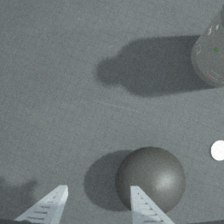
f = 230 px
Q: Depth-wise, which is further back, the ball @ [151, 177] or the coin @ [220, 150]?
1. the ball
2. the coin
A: 2
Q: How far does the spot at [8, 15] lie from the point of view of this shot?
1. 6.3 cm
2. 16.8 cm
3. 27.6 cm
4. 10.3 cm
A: 3
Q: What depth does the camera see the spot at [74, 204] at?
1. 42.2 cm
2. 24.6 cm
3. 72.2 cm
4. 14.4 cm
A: 2
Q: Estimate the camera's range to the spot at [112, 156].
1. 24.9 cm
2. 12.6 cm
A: 1
